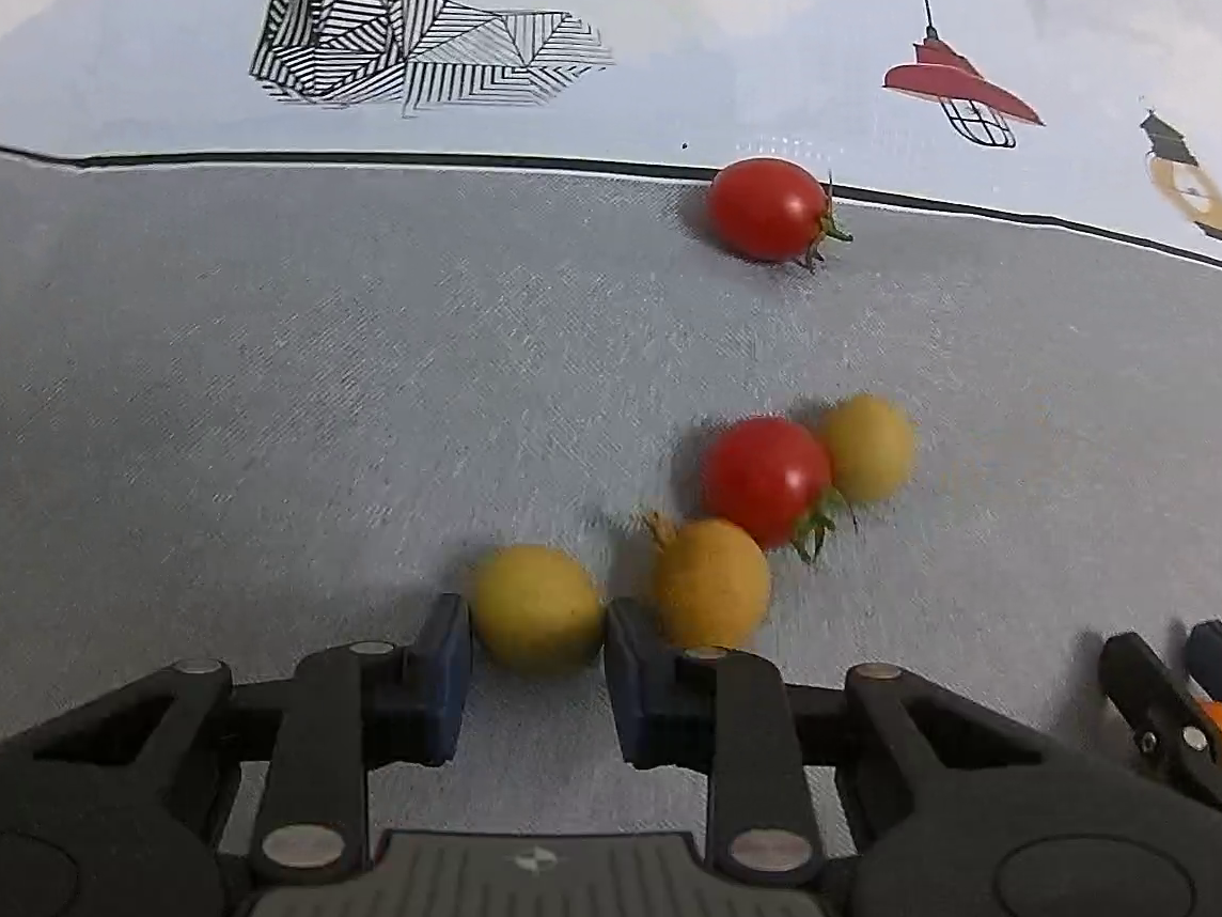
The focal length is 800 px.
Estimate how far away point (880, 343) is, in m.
0.215
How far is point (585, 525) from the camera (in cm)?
18.5
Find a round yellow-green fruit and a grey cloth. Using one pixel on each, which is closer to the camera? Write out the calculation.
Round yellow-green fruit: pixel (536, 607), depth ≈ 14.2 cm
Grey cloth: pixel (37, 434), depth ≈ 17.9 cm
Compare the depths: 14.2 < 17.9
Answer: round yellow-green fruit
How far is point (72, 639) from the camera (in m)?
0.159
